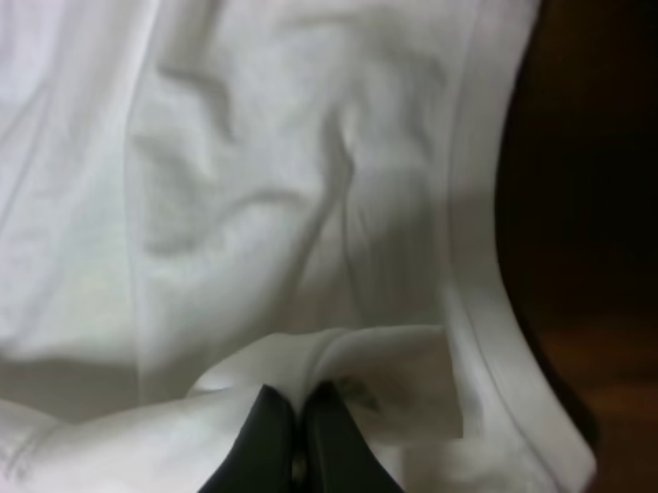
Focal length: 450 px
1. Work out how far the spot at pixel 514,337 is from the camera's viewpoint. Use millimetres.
157
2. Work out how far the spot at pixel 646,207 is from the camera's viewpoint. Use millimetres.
153
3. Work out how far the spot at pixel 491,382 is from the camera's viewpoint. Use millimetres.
156
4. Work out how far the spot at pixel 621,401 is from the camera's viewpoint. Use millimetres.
151
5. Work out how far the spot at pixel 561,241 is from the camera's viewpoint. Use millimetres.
158
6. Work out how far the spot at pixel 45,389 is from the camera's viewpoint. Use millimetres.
199
